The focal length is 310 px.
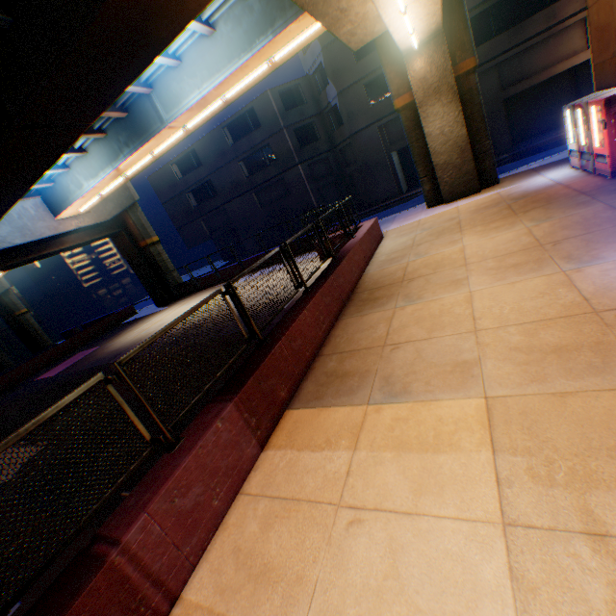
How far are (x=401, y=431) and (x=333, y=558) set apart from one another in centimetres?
154

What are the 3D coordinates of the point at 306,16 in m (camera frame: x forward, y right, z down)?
(9.42, -0.04, -8.91)

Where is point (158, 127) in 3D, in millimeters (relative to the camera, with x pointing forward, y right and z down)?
(12711, -6177, -7448)

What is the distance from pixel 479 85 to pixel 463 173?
486 inches

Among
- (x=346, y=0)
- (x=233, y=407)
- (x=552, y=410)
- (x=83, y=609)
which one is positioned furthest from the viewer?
(x=346, y=0)

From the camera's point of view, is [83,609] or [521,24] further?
[521,24]

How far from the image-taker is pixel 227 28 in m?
10.1

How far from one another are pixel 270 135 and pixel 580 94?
2209 cm

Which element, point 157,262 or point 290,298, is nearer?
point 290,298

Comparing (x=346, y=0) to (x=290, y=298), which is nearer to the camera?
(x=290, y=298)

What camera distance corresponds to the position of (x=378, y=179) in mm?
25078

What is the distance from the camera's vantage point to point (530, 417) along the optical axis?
326 centimetres

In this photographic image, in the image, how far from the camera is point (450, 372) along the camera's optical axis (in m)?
4.36

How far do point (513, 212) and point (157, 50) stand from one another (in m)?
10.8

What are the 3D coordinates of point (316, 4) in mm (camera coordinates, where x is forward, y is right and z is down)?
(7398, 197, -7294)

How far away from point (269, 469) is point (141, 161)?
52.7 feet

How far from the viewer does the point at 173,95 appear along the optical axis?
11.8m

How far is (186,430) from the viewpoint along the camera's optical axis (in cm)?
407

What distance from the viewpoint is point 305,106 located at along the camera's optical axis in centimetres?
2620

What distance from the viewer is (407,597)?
93.5 inches

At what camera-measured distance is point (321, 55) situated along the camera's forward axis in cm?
2280

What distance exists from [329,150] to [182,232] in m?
18.7

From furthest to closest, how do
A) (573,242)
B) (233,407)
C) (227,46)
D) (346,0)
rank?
(227,46)
(346,0)
(573,242)
(233,407)
